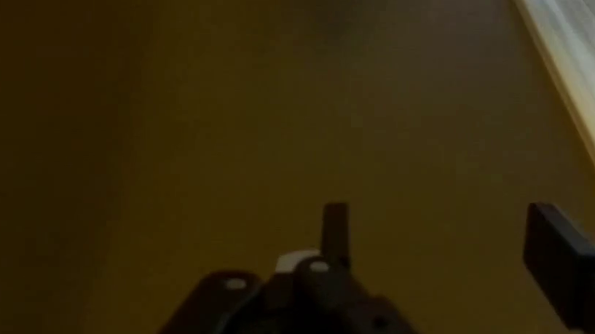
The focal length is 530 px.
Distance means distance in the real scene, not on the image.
1. How far is the point at (336, 233) from the point at (331, 306)?
Just about 4.0 centimetres.
2. How far is the point at (540, 236) to the point at (537, 267)?
1.0 centimetres or so.
3. camera-to-point at (336, 233) minus camera-to-point at (331, 306)?
The gap is 3.9 centimetres.
4. the point at (375, 315) further than 7 centimetres from cam
yep
